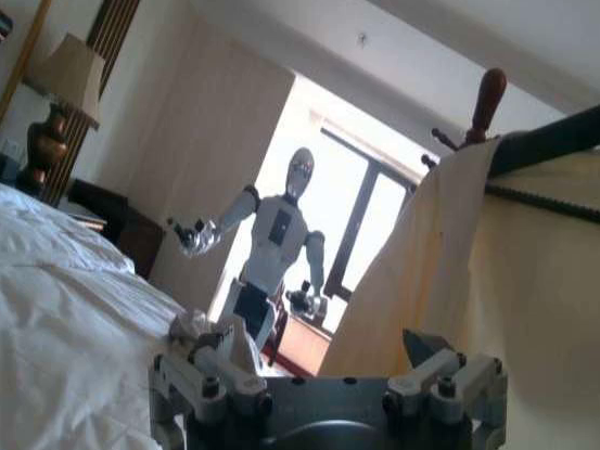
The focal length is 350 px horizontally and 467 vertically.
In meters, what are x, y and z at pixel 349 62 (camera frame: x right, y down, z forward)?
(0.474, -1.159, 3.335)

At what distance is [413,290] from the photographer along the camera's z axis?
1.392ft

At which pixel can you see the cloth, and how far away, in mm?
[522, 280], 377 mm

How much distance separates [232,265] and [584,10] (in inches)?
121.71

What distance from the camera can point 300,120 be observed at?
435.8 centimetres

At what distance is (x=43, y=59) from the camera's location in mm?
2171

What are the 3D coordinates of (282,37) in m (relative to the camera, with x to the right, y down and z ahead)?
(-0.173, -1.404, 3.497)

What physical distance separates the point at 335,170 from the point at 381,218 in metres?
0.764

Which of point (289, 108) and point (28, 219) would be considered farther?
point (289, 108)

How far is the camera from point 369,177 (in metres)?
4.674

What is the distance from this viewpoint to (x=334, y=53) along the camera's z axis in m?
3.364

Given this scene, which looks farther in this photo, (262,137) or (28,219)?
(262,137)

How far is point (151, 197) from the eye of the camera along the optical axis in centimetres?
353.4

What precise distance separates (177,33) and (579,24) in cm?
321.1

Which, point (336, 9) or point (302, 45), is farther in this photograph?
point (302, 45)

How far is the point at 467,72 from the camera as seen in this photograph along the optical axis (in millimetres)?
2623

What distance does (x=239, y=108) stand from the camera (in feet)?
11.934

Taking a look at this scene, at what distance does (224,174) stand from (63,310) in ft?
8.724
